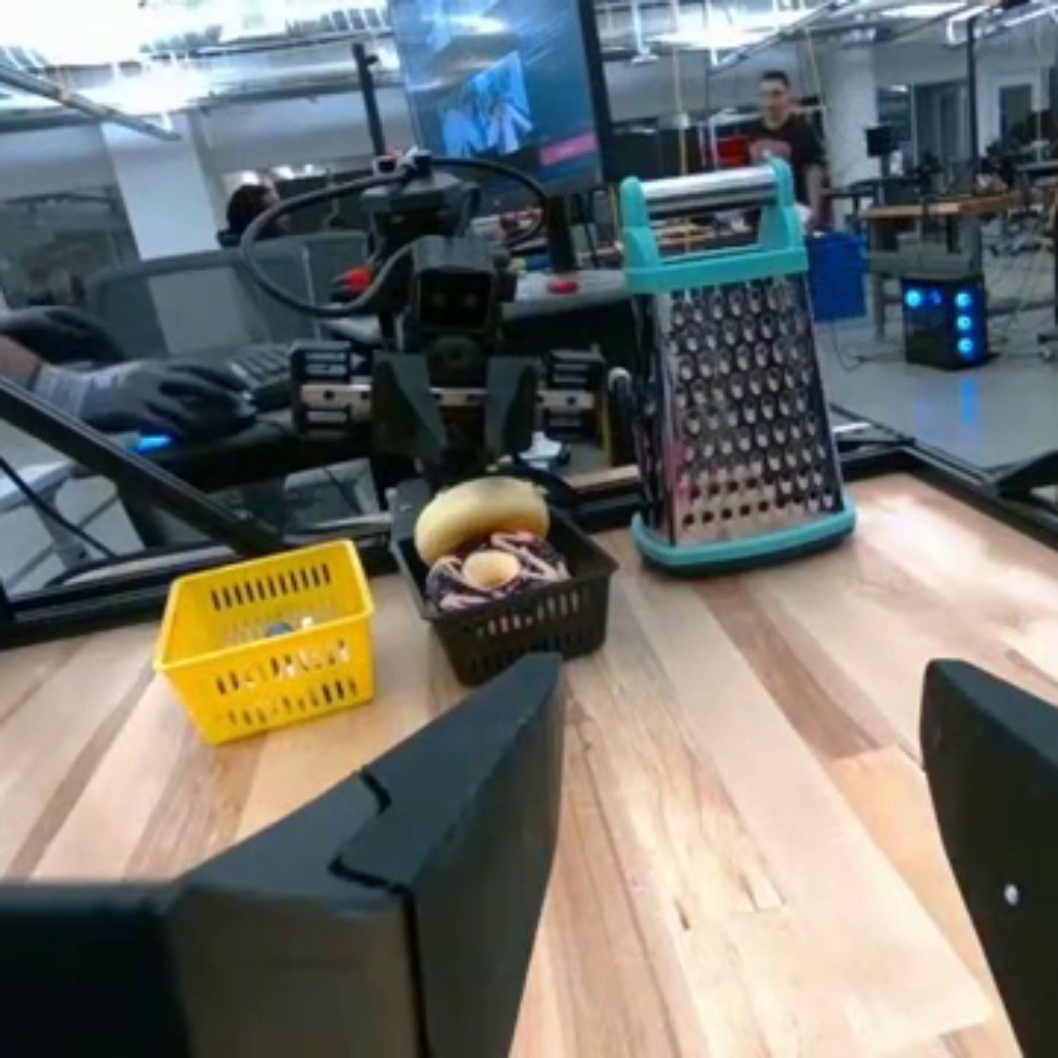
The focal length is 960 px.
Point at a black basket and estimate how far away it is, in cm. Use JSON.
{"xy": [553, 618], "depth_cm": 53.8}
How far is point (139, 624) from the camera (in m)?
0.707
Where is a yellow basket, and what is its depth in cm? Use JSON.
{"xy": [274, 601], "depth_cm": 62.7}
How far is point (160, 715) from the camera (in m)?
0.559
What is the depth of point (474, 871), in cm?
7.4
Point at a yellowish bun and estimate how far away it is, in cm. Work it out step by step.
Position in the image: (489, 504)
Edge pixels: (415, 529), (541, 500)
Size in the image = sqrt((541 - 415)^2 + (529 - 500)^2) = 129 px
Real size: about 7.8 cm
Distance = focal length * real size / size in the image = 960 * 7.8 / 129 = 58.0 cm
